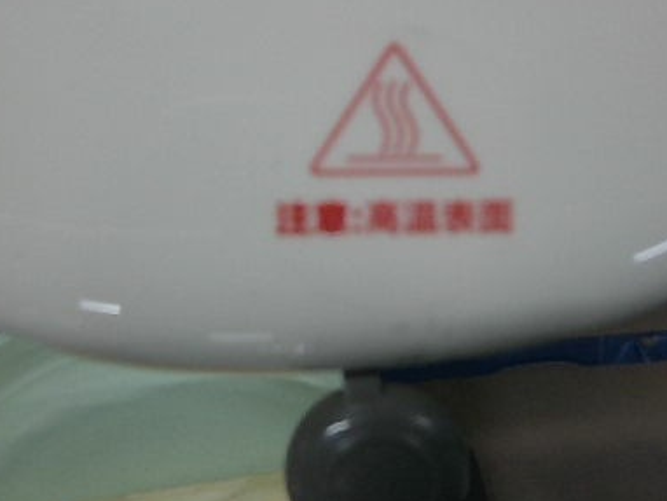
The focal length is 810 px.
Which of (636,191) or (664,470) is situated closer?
(636,191)

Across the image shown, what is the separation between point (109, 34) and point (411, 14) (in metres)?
0.031

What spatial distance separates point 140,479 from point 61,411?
0.032 meters

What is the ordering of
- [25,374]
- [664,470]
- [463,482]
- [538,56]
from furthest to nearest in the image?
[664,470]
[25,374]
[463,482]
[538,56]

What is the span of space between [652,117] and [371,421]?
0.195ft

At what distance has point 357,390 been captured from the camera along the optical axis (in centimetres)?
12.0

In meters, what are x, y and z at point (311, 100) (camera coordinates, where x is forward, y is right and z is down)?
(0.084, -0.002, -0.016)

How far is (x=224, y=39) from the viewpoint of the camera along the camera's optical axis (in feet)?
0.274

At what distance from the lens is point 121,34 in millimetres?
83

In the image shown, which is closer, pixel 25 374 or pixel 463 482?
pixel 463 482

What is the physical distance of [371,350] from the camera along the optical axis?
9.1cm

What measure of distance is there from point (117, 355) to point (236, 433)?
0.167 meters

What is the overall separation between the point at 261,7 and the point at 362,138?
0.017 metres

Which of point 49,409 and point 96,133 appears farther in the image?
point 49,409

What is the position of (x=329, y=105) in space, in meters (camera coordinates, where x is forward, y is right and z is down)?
(0.084, 0.000, -0.015)

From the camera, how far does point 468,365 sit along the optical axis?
0.844 feet

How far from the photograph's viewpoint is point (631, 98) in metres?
0.085

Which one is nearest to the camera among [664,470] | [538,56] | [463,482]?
[538,56]

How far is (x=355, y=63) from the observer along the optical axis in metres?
0.084

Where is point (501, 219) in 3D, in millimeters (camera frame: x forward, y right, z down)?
(87, 18, -3)

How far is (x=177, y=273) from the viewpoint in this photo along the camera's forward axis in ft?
0.289

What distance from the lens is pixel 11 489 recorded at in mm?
256
